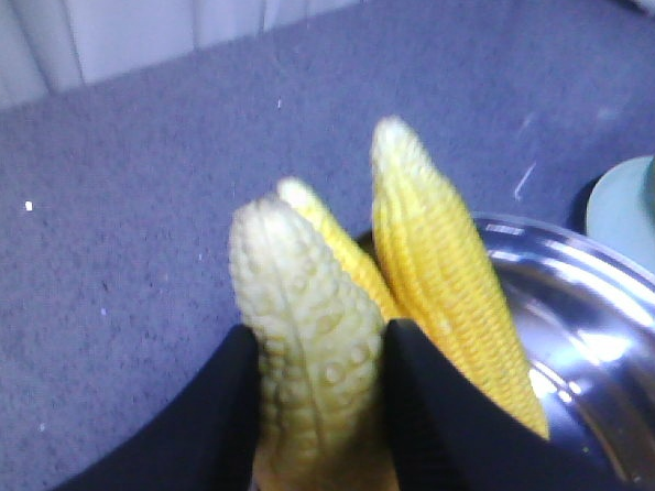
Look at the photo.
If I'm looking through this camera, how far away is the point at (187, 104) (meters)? 0.480
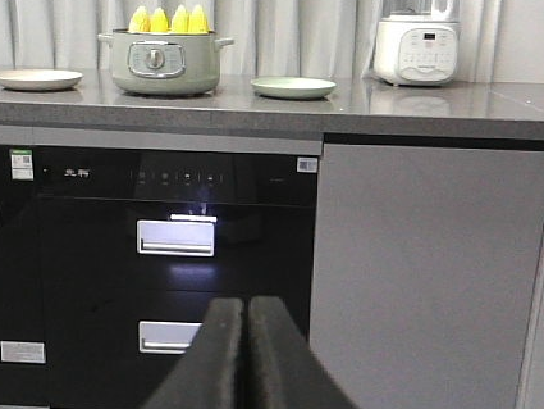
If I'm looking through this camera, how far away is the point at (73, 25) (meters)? 1.807
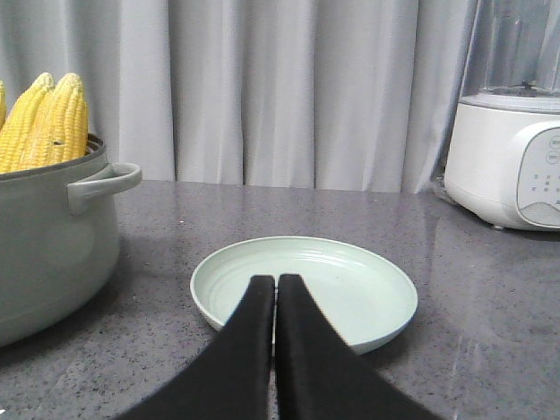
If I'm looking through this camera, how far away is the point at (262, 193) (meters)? 0.749
